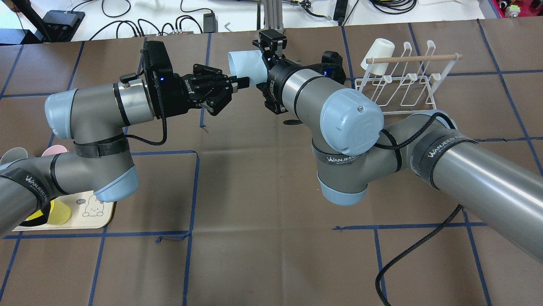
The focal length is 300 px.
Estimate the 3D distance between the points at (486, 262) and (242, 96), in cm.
80.8
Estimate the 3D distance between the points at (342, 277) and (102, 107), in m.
0.638
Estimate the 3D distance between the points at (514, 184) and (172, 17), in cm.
130.0
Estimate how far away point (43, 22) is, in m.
1.220
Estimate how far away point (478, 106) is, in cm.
90.6
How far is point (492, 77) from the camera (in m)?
0.946
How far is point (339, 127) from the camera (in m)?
0.355
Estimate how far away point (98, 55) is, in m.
1.086
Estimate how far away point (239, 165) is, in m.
0.869
